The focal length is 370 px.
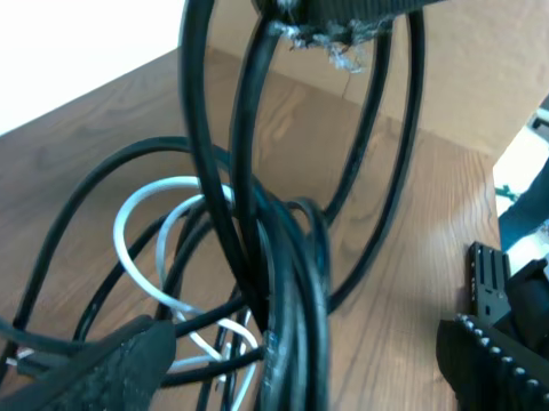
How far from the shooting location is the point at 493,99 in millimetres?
763

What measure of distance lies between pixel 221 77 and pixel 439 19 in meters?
0.481

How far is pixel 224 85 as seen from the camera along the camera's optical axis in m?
0.838

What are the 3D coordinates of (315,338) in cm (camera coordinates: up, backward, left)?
(-2.9, -8.0, -0.9)

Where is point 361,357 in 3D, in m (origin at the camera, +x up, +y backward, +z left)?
(-0.183, -0.436, -0.105)

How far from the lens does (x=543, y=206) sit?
48.44 inches

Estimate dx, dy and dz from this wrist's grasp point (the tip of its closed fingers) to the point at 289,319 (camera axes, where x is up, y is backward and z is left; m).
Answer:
(0.009, 0.014, 0.004)

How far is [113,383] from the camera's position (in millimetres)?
77

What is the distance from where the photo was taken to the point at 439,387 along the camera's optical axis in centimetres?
42.5

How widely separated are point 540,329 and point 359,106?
2.145 ft

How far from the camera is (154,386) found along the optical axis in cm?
9.5

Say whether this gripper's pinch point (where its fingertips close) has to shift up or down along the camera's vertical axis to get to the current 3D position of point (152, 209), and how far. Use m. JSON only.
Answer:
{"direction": "up", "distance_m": 0.028}

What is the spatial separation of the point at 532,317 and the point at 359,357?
7.57 inches

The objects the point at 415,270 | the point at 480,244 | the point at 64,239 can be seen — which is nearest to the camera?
the point at 64,239

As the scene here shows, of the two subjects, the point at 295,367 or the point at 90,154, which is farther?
the point at 90,154

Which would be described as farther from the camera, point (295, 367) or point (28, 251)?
point (28, 251)

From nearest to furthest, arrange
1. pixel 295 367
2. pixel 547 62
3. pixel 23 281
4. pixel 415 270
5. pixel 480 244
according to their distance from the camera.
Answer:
pixel 295 367 → pixel 23 281 → pixel 415 270 → pixel 480 244 → pixel 547 62

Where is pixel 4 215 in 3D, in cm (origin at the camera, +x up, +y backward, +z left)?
(-1.2, -49.4, 33.7)

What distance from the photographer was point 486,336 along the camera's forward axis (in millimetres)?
76

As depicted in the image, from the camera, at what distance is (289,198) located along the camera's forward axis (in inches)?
24.01

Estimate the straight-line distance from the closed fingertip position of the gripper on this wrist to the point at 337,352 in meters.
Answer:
0.376

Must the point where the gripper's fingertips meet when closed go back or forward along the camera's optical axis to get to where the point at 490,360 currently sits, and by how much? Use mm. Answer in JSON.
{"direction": "back", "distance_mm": 22}

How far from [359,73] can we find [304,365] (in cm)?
86.6

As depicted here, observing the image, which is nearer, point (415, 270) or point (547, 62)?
point (415, 270)

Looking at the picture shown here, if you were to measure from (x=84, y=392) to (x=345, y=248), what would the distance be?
0.508 m

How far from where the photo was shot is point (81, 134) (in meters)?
0.631

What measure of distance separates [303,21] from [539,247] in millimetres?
2321
